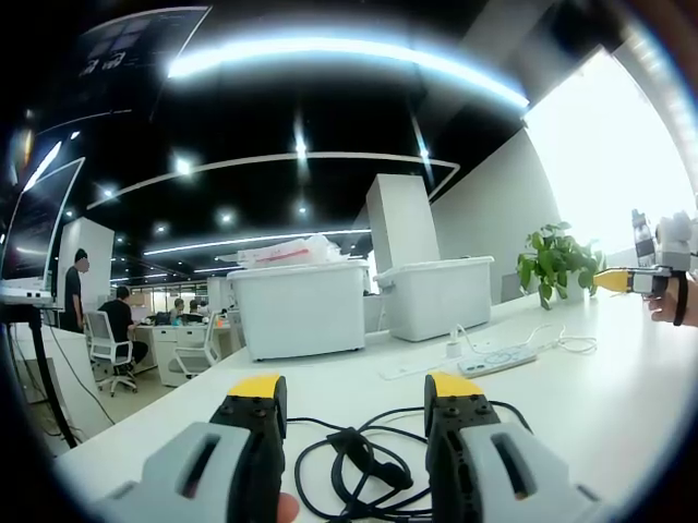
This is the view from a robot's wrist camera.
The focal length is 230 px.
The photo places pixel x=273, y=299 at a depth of 2.1ft.
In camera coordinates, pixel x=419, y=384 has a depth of 1.1ft.
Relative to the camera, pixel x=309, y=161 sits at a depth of 10.0ft.
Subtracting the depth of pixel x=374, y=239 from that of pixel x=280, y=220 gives 3.9ft.
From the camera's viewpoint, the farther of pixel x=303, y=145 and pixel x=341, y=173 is pixel x=341, y=173.
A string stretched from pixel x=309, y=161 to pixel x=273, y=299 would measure 9.7ft.
